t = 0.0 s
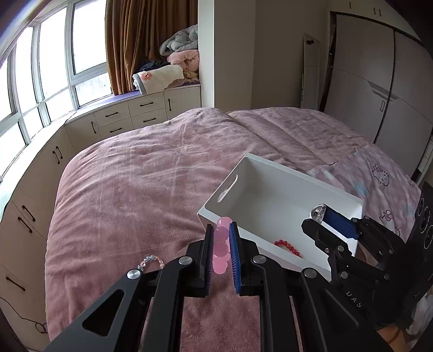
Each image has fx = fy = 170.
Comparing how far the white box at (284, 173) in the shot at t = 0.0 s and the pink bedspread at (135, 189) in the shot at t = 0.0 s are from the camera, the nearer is the white box.
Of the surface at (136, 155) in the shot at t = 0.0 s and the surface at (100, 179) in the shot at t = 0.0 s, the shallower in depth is the surface at (100, 179) in the shot at t = 0.0 s.
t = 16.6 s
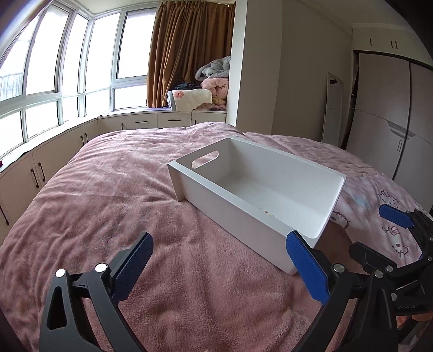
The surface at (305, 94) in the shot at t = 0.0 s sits 166.0 cm from the camera.
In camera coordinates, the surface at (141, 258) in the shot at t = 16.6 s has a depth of 9.0 cm.
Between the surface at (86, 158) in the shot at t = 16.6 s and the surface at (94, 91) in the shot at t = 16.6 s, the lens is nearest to the surface at (86, 158) in the shot at t = 16.6 s.
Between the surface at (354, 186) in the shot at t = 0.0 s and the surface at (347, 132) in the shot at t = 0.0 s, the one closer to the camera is the surface at (354, 186) in the shot at t = 0.0 s.
